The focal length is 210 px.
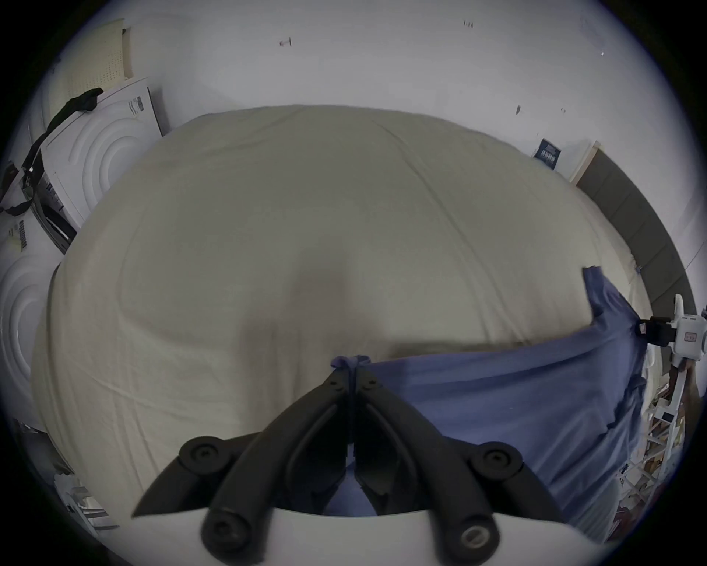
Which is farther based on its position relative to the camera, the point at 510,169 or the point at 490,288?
the point at 510,169

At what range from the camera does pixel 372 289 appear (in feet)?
0.598

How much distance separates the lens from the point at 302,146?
12.36 inches

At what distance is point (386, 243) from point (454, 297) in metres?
0.087

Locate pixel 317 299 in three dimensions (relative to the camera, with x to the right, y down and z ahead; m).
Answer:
(-0.030, 0.013, 0.172)

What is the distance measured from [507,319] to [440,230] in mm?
126

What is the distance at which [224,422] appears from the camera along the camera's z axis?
0.115 meters

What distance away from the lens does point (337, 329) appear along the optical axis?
0.530 feet

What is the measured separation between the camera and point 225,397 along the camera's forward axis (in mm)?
125

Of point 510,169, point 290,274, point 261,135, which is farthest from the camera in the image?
point 510,169

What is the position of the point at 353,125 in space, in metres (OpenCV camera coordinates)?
(-0.001, -0.371, 0.397)

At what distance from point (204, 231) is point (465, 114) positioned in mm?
984

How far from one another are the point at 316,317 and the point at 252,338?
5.5 centimetres

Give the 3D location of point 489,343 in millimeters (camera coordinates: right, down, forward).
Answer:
(127, 56, 165)

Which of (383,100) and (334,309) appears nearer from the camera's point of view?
(334,309)

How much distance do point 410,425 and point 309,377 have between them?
0.321 feet

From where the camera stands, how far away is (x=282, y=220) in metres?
0.213

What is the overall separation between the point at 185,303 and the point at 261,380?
0.351 ft

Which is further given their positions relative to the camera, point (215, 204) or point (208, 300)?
point (215, 204)

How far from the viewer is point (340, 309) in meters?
0.170

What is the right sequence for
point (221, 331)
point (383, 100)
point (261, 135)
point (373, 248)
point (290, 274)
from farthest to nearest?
1. point (383, 100)
2. point (261, 135)
3. point (373, 248)
4. point (290, 274)
5. point (221, 331)

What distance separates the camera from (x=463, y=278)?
0.198 metres

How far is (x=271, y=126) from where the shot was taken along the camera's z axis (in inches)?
14.77
